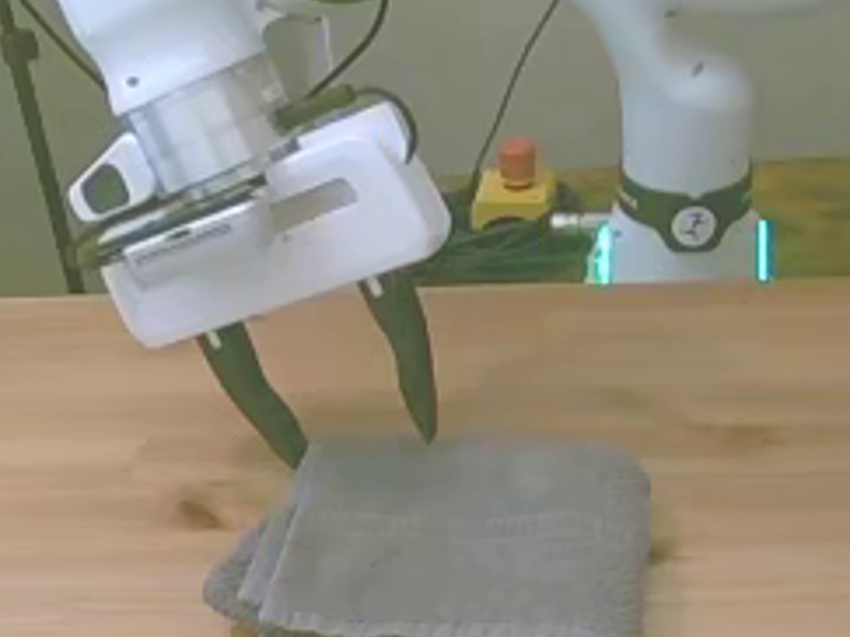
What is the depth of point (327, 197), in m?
0.71
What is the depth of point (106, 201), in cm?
73.2
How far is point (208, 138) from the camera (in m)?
0.69
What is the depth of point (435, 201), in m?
0.72
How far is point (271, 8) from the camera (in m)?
0.72
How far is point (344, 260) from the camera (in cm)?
72.1
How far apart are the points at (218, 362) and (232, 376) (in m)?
0.01
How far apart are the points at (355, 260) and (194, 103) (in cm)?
11.3
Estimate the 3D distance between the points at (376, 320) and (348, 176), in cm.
8.2
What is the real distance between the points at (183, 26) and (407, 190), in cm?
13.6
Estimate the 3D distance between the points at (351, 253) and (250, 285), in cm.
6.5
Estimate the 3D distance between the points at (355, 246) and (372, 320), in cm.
4.5
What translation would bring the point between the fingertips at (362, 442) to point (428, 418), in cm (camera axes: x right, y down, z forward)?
3.9, -1.5, -2.6
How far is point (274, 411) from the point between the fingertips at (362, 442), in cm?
5.3
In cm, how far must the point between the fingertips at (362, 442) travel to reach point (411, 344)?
7.4
